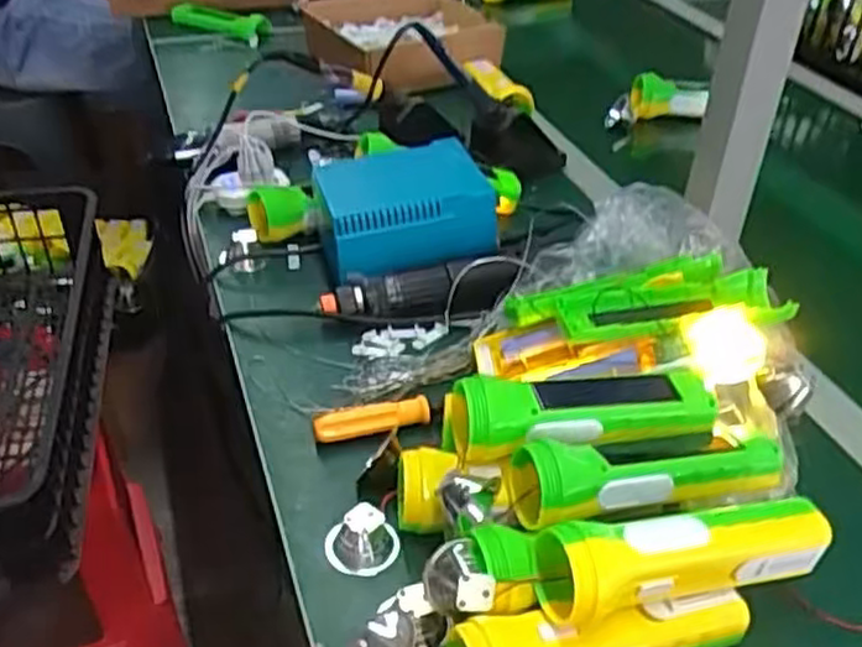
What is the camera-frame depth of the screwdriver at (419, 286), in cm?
70.2
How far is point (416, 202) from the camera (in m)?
0.711
